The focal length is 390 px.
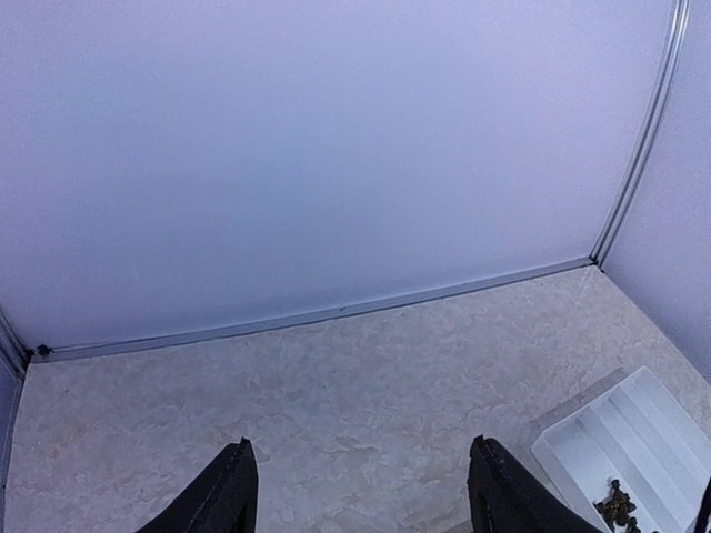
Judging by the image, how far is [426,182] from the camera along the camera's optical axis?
0.554m

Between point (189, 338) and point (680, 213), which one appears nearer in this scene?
point (189, 338)

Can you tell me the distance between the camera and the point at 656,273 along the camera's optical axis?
0.698m

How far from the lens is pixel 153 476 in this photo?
359mm

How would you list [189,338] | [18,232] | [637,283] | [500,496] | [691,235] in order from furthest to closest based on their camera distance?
1. [637,283]
2. [691,235]
3. [189,338]
4. [18,232]
5. [500,496]

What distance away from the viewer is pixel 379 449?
1.394ft

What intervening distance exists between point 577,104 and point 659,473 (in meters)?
0.593

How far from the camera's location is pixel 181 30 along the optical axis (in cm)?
32.6

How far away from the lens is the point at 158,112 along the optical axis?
37.0cm

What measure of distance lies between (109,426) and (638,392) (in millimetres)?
767

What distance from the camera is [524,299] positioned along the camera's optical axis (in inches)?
26.39

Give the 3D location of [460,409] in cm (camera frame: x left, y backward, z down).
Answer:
(-13.5, -47.8, 18.5)

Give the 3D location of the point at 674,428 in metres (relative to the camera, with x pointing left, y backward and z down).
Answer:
(-0.497, -0.436, 0.251)

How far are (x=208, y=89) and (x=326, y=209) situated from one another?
22.3cm

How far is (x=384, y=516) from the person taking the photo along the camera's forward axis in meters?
0.358

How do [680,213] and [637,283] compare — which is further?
[637,283]

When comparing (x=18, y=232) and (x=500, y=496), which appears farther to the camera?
(x=18, y=232)

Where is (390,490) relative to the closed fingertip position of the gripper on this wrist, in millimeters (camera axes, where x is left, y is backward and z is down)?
(-36, -289, 194)

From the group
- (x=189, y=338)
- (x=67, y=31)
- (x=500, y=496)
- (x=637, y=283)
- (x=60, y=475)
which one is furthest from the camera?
(x=637, y=283)

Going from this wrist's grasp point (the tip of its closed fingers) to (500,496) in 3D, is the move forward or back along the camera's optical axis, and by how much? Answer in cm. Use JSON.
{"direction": "back", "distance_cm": 2.4}

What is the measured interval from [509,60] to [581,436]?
52.8 centimetres

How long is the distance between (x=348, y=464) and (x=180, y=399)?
22.6 centimetres

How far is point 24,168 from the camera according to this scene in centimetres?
33.4

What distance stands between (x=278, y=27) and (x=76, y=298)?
44.6cm

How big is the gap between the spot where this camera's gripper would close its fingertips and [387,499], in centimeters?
34.6

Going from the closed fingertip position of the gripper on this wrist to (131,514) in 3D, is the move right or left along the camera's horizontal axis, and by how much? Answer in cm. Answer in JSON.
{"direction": "left", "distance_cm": 24.4}

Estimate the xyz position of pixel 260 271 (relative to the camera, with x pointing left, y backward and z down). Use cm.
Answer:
(13.7, -54.7, 0.6)
